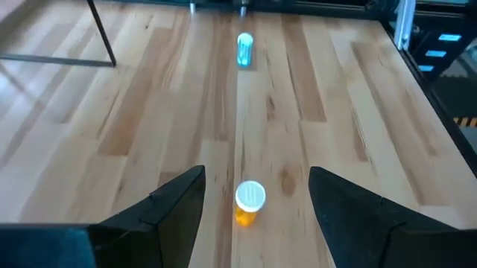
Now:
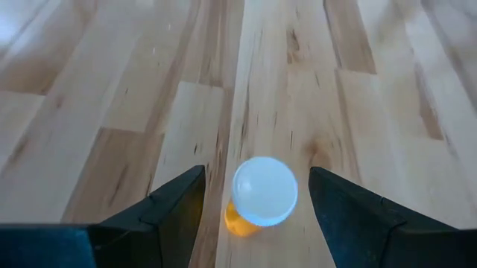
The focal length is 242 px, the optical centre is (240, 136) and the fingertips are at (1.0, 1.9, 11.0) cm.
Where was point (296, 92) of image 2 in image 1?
[273, 139]
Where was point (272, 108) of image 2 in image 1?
[259, 152]
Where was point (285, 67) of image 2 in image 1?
[265, 123]
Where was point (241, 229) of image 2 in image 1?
[244, 222]
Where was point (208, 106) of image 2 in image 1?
[220, 153]
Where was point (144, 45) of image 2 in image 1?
[178, 117]
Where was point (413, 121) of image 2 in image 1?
[348, 152]
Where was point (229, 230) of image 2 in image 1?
[238, 223]
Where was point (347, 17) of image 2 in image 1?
[307, 84]
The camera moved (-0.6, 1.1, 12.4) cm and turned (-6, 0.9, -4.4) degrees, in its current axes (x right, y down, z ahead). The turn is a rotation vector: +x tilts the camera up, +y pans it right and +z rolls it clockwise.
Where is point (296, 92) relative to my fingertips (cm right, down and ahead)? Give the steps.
Match in image 1: (273, 139)
Lens distortion: small
Corrected for the turn = (273, 139) rotated by (6, -0.9, 4.4) degrees = (270, 116)
Parallax in x = 270 - 296 = -26 px
Pixels from centre = 270 - 240 = 30 px
Depth = (focal length * move right - pixels from centre * move ahead) / parallax = (242 * (-0.6) - 30 * 12.4) / (-26) = (-145.2 - 372) / (-26) = -517.2 / (-26) = 19.9 cm
Right of the camera = (x - centre x) * depth / focal length = (296 - 240) * 19.9 / 242 = 4.6 cm
Down from the camera = (y - centre y) * depth / focal length = (92 - 136) * 19.9 / 242 = -3.6 cm
From the fingertips = (right, down, depth) - fingertips = (4.6, -3.6, 19.9) - (1.0, 1.9, 11.0) = (3.6, -5.5, 8.9) cm
Between the fingers? no
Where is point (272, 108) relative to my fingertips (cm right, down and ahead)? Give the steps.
Match in image 1: (259, 152)
Lens distortion: small
Corrected for the turn = (259, 152) rotated by (6, -0.9, 4.4) degrees = (255, 128)
Parallax in y = 128 - 108 = 20 px
Pixels from centre = 128 - 136 = -8 px
Depth = (focal length * move down - pixels from centre * move ahead) / parallax = (242 * 1.1 - (-8) * 12.4) / 20 = (266.2 - (-99.2)) / 20 = 365.4 / 20 = 18.3 cm
Right of the camera = (x - centre x) * depth / focal length = (272 - 240) * 18.3 / 242 = 2.4 cm
Down from the camera = (y - centre y) * depth / focal length = (108 - 136) * 18.3 / 242 = -2.1 cm
From the fingertips = (right, down, depth) - fingertips = (2.4, -2.1, 18.3) - (1.0, 1.9, 11.0) = (1.4, -4.0, 7.3) cm
Between the fingers? no
